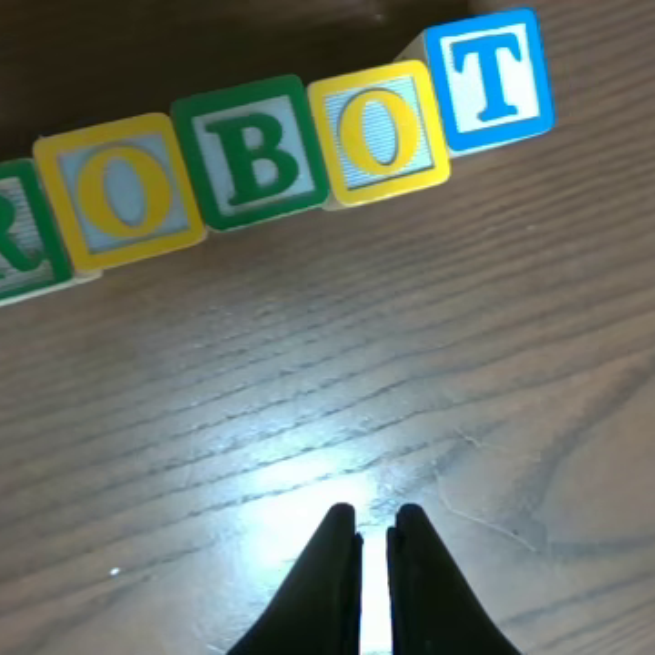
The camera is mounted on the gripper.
Reply with right or left: which side of the cube seen at x=113, y=171 is the block seen at x=246, y=130 on in the image?
Answer: Right
So the gripper opens to 2 inches. Is the block seen at x=246, y=130 too wide for it?
Answer: No
Does the cube seen at x=113, y=171 have a width larger than 0.7 inches?
Answer: Yes
